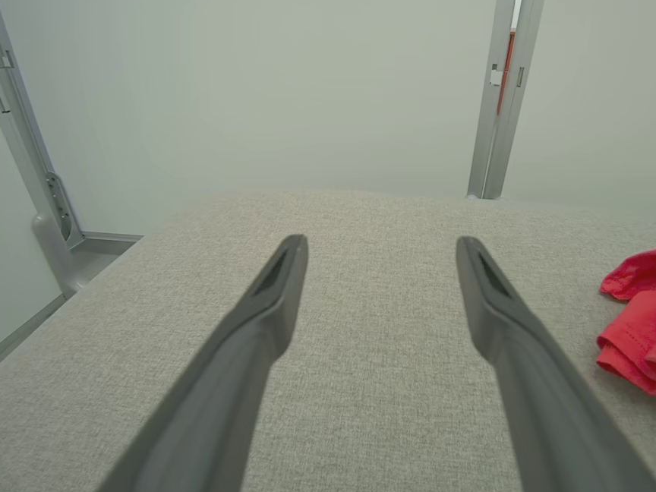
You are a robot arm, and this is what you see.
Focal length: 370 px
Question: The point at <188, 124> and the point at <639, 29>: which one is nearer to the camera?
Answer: the point at <639, 29>

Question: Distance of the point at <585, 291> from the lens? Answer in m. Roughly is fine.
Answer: 0.29 metres

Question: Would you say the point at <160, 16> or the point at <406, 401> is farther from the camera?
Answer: the point at <160, 16>

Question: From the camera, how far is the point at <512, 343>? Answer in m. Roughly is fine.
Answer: 0.07 metres

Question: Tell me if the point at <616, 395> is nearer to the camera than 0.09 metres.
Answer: nope

